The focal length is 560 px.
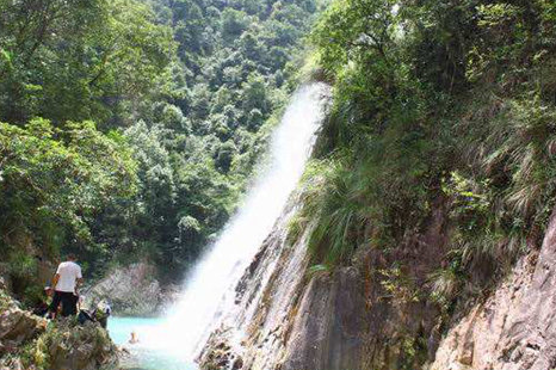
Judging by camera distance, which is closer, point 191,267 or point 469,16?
point 469,16

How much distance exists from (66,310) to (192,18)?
66.1 meters

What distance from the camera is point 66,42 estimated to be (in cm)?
1644

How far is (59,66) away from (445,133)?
34.5 ft

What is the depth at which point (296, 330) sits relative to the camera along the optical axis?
10.6 m

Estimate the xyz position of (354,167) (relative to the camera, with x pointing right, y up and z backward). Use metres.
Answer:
(1.66, 0.38, -12.18)

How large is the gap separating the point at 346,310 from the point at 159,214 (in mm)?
32812

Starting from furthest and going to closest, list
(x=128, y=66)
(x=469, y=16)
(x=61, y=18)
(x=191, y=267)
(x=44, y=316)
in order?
(x=191, y=267) → (x=128, y=66) → (x=61, y=18) → (x=469, y=16) → (x=44, y=316)

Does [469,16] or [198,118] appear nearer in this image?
[469,16]

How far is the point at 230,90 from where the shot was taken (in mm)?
60030

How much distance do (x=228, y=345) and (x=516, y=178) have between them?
7.62 metres

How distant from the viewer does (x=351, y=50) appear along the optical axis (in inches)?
535

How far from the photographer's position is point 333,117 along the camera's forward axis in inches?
590

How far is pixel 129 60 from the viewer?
1876 cm

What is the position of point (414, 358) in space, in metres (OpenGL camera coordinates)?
(2.17, -2.77, -9.05)

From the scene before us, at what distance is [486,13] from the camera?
9848mm

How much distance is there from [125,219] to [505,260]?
3361 cm

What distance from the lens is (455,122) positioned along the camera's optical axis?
10905 mm

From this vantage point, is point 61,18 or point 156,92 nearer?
point 61,18

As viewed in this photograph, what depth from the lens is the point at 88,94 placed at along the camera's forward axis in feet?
53.4

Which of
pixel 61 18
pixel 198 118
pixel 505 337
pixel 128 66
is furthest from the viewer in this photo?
pixel 198 118

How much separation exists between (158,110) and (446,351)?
45.7m

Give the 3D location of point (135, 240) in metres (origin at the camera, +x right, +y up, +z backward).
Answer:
(-10.12, -3.93, -39.40)
